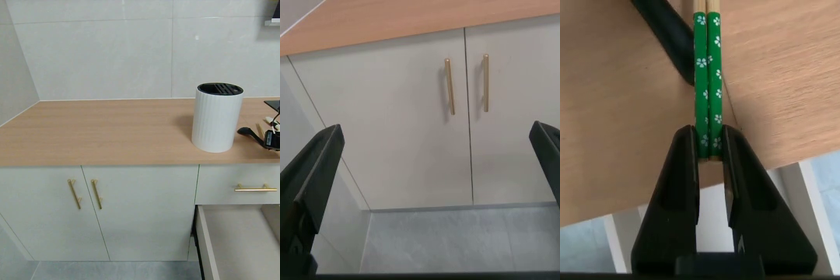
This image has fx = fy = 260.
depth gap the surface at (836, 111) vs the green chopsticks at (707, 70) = 32 mm
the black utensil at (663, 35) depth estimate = 160 mm
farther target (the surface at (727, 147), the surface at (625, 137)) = the surface at (625, 137)
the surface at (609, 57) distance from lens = 169 mm
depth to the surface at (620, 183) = 166 mm
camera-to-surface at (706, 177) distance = 156 mm
